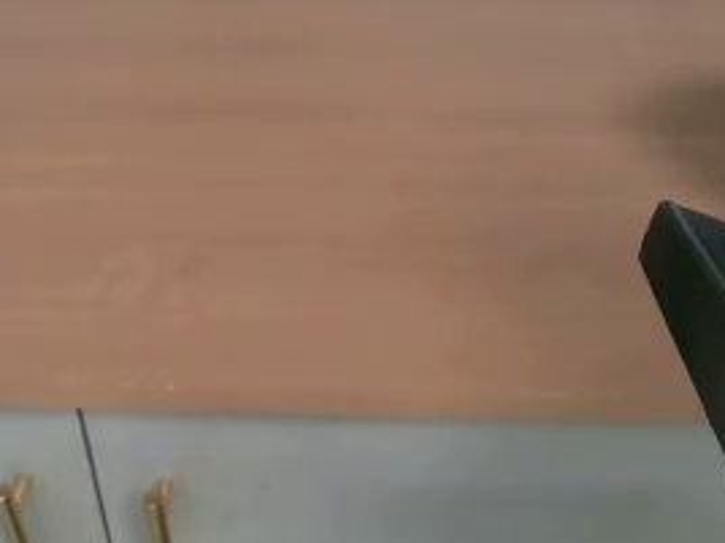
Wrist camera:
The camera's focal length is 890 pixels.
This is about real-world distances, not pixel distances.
range the point at (647, 28) to the point at (152, 441) - 54.2 cm
distant one of the point at (388, 25), the point at (152, 441) - The point at (388, 25)
measured depth of the point at (555, 538) - 50.9 cm
the point at (142, 384) ↔ the point at (206, 406) distance - 3.2 cm
sensor-to-point at (593, 411) distance - 41.3 cm
distance from camera to the point at (142, 384) - 39.9 cm
